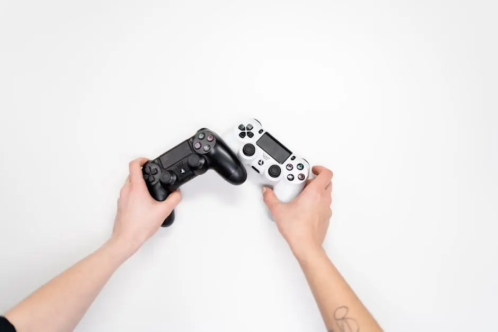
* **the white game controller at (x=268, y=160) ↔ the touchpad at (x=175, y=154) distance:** 0.15 m
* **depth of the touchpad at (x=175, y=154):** 0.77 m
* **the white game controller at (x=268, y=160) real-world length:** 0.15 m
